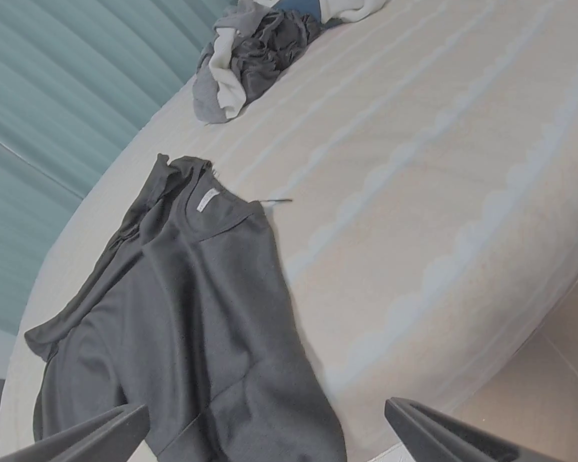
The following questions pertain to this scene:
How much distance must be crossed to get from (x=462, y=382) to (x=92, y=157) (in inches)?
75.42

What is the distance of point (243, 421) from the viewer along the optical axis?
0.124m

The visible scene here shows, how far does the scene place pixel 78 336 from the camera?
1.025 ft

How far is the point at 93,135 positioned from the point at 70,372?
1.572 m

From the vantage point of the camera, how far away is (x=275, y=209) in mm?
229

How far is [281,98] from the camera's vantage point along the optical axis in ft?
1.214

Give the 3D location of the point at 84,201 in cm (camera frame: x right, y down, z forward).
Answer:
(-103.8, -19.1, 110.8)

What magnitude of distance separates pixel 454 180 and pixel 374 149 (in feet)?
0.238

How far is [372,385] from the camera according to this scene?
127mm

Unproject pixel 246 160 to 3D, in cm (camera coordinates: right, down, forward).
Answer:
(-5.0, -8.6, 31.2)

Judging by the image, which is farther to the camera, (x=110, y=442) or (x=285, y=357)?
(x=285, y=357)

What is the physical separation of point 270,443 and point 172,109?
1.041 m

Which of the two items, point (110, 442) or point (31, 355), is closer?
point (110, 442)

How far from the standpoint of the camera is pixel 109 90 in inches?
48.62

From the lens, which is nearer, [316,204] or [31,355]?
[316,204]

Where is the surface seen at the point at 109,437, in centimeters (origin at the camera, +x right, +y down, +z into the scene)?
(-5.1, 5.8, 4.8)

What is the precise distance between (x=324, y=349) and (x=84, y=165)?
1859 mm

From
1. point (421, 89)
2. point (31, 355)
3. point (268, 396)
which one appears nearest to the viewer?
point (268, 396)

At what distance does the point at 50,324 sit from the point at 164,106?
107.1 centimetres

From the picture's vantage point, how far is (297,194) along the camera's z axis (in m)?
0.226

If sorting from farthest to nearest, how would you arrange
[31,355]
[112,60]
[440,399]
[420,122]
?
[112,60] > [31,355] > [420,122] > [440,399]

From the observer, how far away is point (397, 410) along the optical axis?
78mm

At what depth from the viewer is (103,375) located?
22.0cm
